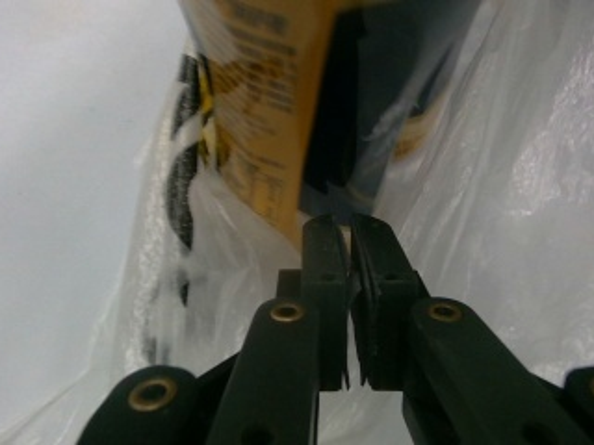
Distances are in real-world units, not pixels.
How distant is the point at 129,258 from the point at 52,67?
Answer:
11 cm.
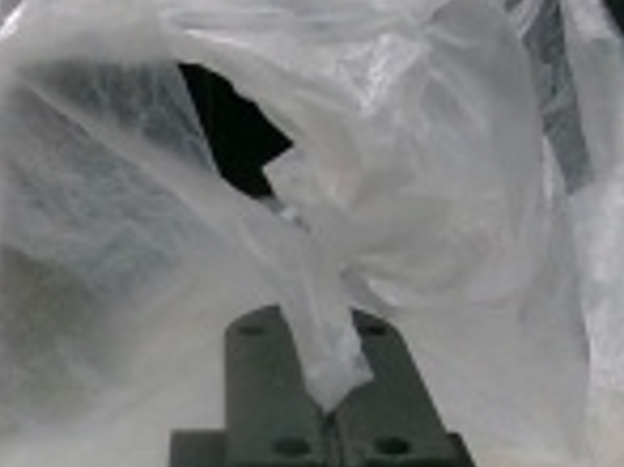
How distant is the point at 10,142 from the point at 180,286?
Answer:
3 cm.
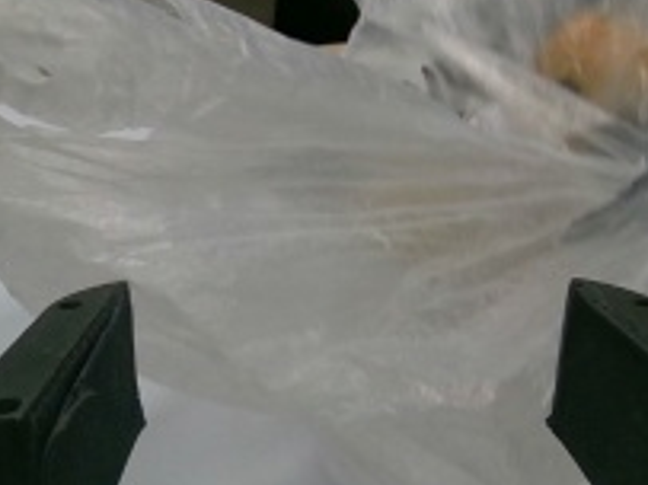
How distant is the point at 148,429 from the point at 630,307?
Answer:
19 cm.
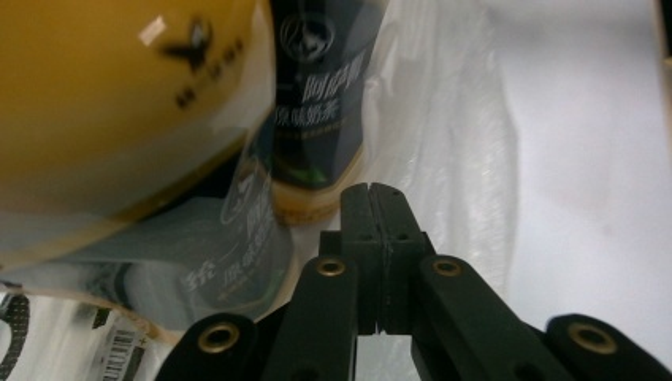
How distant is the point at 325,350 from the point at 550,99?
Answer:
22 cm.
